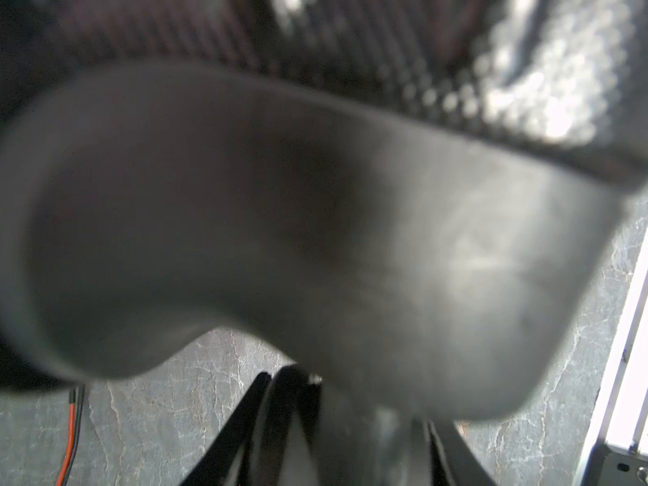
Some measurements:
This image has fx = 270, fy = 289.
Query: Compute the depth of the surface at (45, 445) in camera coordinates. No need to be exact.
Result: 0.26 m.
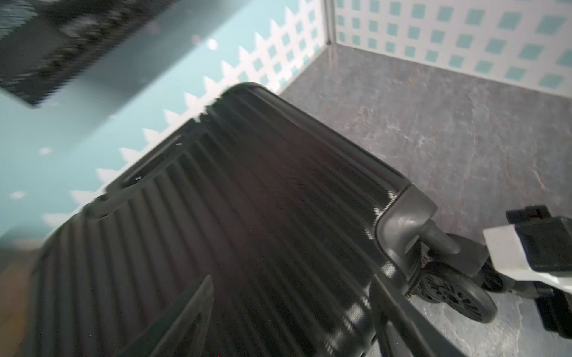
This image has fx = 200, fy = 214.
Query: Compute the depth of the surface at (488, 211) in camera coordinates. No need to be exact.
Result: 0.34 m.
